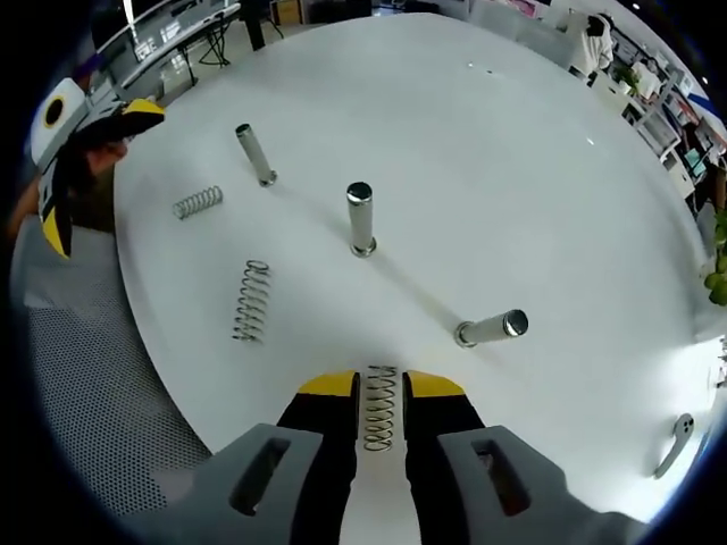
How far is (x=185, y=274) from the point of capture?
0.144 m

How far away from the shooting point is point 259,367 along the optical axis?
0.123 metres

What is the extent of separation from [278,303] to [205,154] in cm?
19.8

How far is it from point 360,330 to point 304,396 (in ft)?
0.190

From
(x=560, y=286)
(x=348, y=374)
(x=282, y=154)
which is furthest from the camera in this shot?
(x=282, y=154)

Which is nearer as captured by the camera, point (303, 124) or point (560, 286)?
point (560, 286)

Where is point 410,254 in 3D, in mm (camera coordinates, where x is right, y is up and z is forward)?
(23, 7, 149)

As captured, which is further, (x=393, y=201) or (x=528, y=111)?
(x=528, y=111)

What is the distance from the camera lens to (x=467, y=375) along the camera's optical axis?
12.2 centimetres

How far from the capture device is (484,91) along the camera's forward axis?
0.784ft

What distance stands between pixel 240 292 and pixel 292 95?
9.44 inches

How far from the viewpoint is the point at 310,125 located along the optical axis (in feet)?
0.651

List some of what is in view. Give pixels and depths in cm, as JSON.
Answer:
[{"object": "spring", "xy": [379, 407], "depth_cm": 11.7}]

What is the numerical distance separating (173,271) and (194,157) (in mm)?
141

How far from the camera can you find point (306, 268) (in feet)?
0.479

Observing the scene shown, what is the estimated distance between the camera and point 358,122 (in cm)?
19.9

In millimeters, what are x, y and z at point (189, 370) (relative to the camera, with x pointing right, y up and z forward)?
(-129, -73, 118)

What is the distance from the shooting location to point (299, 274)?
0.144 meters
